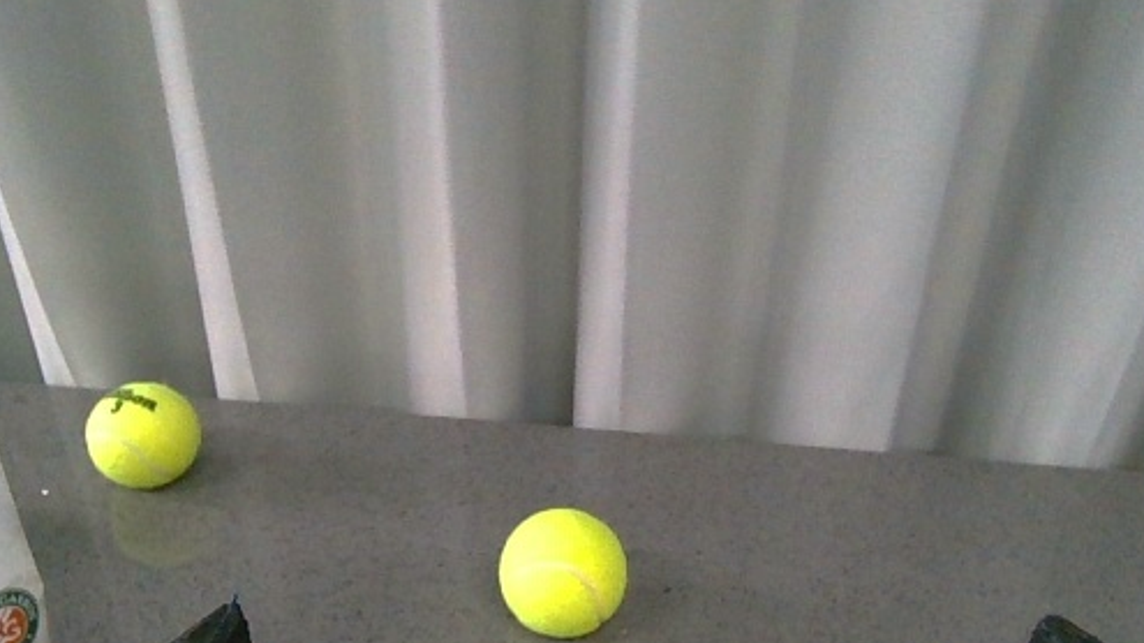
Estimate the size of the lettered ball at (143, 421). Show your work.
Actual size ≈ 6.7 cm
Endpoints: (143, 382), (143, 486)
Size in pixels = 486 - 382 = 104 px
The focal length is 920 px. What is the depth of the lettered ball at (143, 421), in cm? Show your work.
Distance = focal length · actual size / size in pixels = 920 · 6.7 / 104 = 59.3 cm
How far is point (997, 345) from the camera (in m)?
0.66
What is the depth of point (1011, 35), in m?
0.54
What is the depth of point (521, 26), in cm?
56.5
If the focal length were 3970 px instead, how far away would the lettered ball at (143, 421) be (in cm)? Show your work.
Distance = focal length · actual size / size in pixels = 3970 · 6.7 / 104 = 255.8 cm
